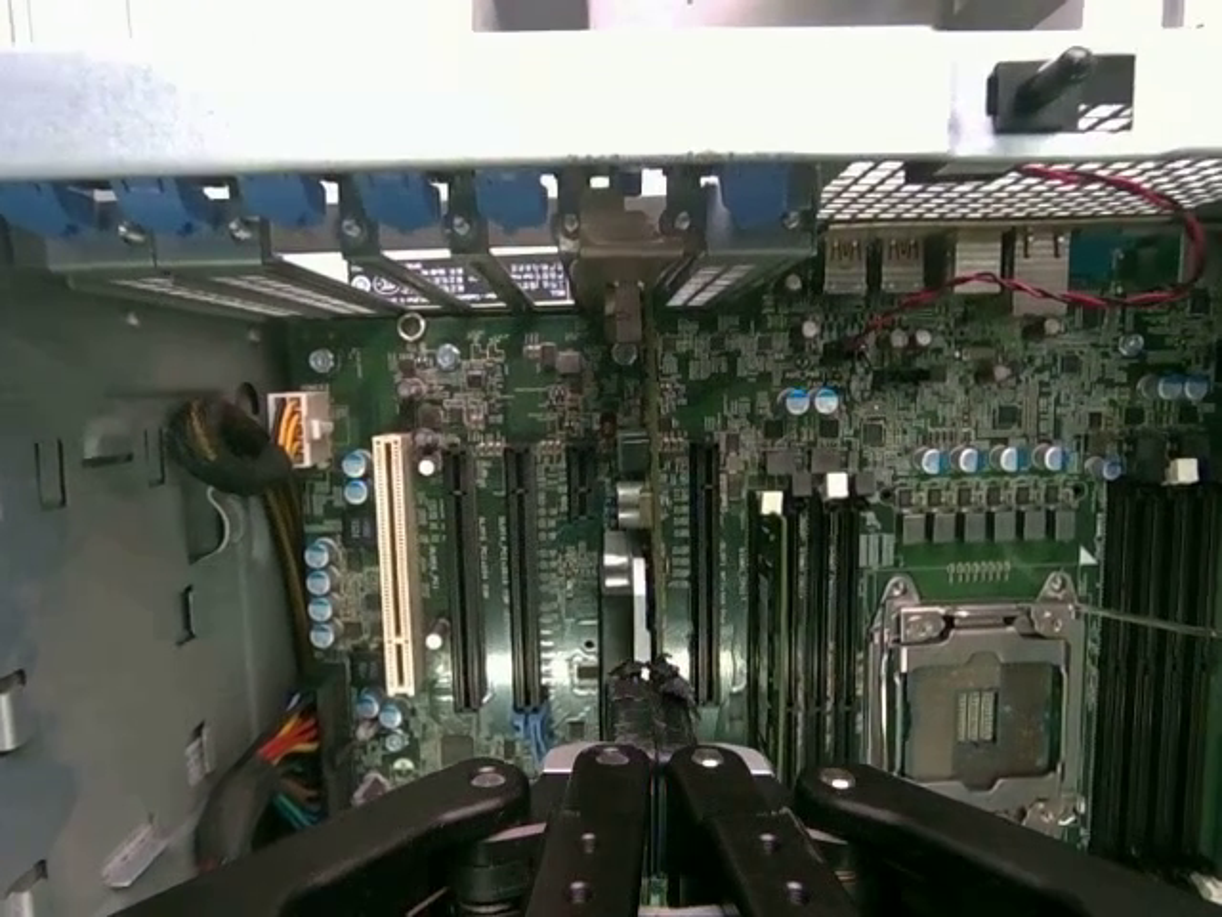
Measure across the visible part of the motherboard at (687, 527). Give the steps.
Actual size ≈ 31.1 cm
Opposite edges: (302, 491), (1209, 576)
Size in the image = √((1209 − 302)² + (576 − 491)²) = 911 px
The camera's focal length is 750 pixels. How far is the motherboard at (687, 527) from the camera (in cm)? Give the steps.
Distance = focal length × actual size / size in the image = 750 × 31.1 / 911 = 25.6 cm
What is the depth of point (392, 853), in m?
0.085
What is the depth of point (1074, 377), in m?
0.251
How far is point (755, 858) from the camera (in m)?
0.080
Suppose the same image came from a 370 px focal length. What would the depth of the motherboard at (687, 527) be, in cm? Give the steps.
Distance = focal length × actual size / size in the image = 370 × 31.1 / 911 = 12.6 cm
